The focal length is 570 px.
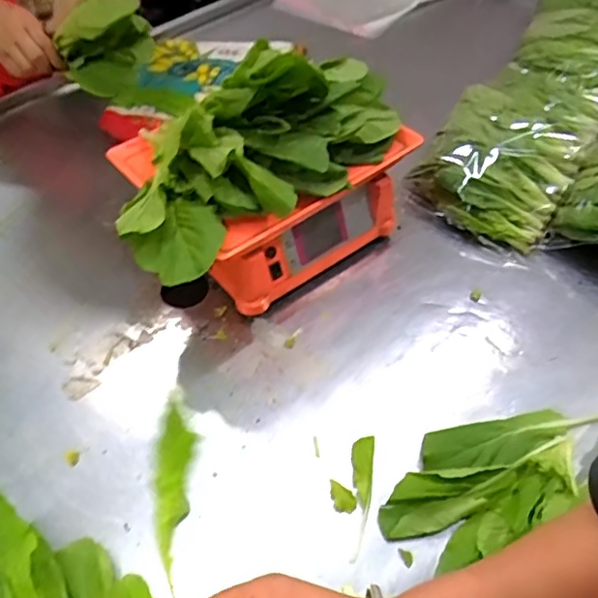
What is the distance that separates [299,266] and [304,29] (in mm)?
577

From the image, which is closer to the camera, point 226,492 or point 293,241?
point 226,492

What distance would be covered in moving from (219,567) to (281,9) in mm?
920

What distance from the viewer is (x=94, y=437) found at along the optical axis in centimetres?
56.9

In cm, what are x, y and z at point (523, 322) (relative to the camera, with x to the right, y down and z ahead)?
(25.4, 2.7, 64.2)

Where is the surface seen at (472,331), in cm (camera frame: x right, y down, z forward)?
(19.6, 3.7, 64.1)

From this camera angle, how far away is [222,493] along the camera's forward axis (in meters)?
0.535

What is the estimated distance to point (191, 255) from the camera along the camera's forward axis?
0.550 meters

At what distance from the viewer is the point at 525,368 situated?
617mm

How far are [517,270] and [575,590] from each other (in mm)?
435

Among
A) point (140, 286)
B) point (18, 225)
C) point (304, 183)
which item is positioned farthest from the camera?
point (18, 225)

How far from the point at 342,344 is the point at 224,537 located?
23.5 cm

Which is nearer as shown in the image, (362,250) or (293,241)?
(293,241)

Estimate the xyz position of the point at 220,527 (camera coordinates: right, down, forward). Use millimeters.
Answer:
(-71, 207, 515)

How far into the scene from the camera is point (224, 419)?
0.583 metres

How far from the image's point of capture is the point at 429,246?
73.1 cm

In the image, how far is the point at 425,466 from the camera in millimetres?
535

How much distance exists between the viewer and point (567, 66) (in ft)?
2.622

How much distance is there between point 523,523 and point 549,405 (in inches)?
6.29

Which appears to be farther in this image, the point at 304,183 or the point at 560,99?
the point at 560,99

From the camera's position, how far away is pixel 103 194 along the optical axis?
782 millimetres

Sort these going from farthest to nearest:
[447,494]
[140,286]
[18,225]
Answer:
[18,225]
[140,286]
[447,494]

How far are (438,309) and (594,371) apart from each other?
0.584 feet
